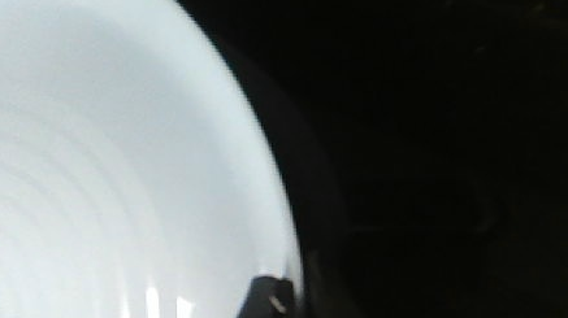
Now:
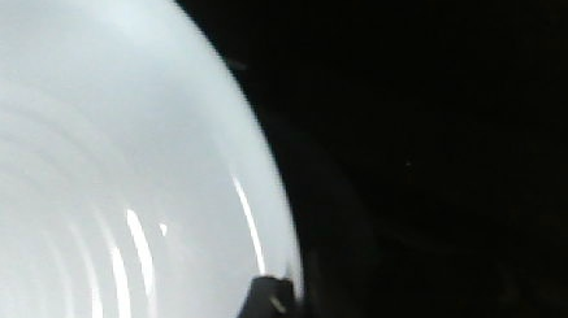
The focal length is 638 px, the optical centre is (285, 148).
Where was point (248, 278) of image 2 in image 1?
moved
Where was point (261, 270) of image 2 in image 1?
moved
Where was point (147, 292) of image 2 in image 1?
moved
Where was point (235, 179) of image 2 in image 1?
moved
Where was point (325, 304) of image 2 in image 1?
on the gripper
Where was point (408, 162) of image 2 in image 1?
out of view
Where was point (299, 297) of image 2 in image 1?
on the gripper
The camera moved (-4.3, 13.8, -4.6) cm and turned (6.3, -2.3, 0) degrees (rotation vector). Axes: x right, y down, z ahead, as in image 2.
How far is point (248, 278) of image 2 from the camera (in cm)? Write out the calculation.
In image 1: it moved, so can't triangulate
Estimated depth ~ 12.7 cm
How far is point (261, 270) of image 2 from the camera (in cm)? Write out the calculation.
In image 1: it moved, so can't triangulate
Estimated depth ~ 12.4 cm
